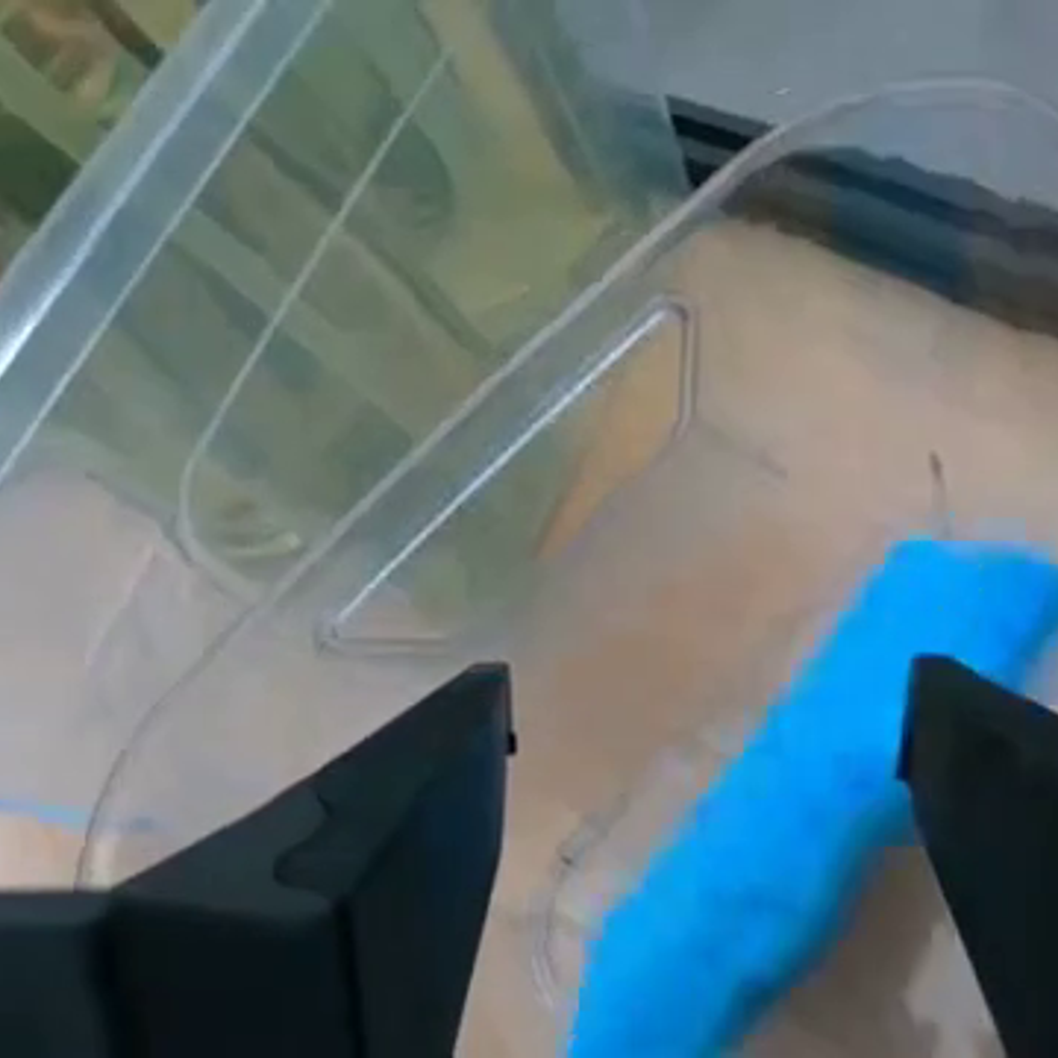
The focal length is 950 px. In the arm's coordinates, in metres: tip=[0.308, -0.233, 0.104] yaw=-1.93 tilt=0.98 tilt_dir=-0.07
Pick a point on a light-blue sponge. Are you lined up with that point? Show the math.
Light-blue sponge: pixel (841, 768)
Spot straight below the gripper: (841, 852)
Offset right in the picture ~ 0.002 m
Offset up in the picture ~ 0.015 m
Picture right, in the arm's axes = (cos(yaw), sin(yaw)) = (cos(-1.93), sin(-1.93)) = (-0.352, -0.936)
Picture up, in the arm's axes = (-sin(yaw), cos(yaw)) = (0.936, -0.352)
Move = offset right * picture right + offset up * picture up = 0.002 * (-0.352, -0.936) + 0.015 * (0.936, -0.352) = (0.013, -0.007) m
Goal = tip + move = (0.308, -0.233) + (0.013, -0.007) = (0.321, -0.240) m
Distance to move = sqrt(0.013**2 + (-0.007)**2) = 0.015 m
Lined up (within 0.02 m)? 0.015 < 0.02, so yes
